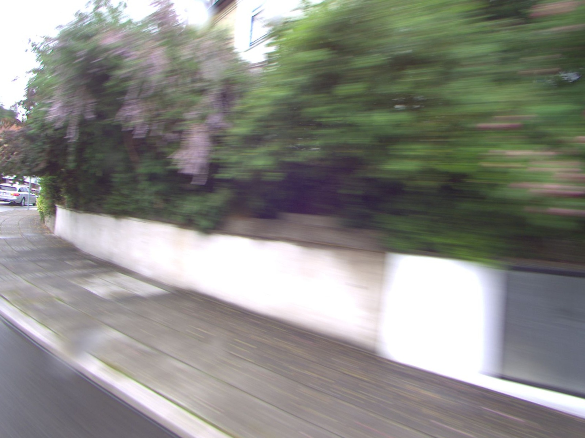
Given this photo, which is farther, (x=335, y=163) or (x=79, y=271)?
(x=79, y=271)

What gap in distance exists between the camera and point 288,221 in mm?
5369

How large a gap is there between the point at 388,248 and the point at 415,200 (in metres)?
0.67

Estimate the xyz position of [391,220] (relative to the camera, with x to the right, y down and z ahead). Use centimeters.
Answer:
(120, 2, 439)

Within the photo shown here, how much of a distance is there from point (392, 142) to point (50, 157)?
7223mm

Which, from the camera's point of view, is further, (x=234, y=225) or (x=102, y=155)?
(x=102, y=155)

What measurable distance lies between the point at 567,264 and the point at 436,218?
1.29m

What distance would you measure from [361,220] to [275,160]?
1.54 meters

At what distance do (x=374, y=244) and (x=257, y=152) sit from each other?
6.23ft

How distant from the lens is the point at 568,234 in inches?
153

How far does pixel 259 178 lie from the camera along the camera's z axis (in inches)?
201

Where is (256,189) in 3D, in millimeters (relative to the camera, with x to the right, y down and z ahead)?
(-568, -444, 5743)

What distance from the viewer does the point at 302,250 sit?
194 inches

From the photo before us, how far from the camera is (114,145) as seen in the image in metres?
6.77

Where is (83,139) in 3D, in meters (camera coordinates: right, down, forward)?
(-4.14, -1.51, 7.14)

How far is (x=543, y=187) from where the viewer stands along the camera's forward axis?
9.42ft

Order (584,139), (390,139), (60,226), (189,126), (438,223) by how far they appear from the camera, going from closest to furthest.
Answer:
(584,139) → (390,139) → (438,223) → (189,126) → (60,226)

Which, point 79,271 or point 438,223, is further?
point 79,271

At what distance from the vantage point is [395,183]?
4027mm

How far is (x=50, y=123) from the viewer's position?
656 centimetres

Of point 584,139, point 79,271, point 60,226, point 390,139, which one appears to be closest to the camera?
point 584,139

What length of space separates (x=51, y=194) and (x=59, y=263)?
5.37m

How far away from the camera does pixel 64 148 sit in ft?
24.7
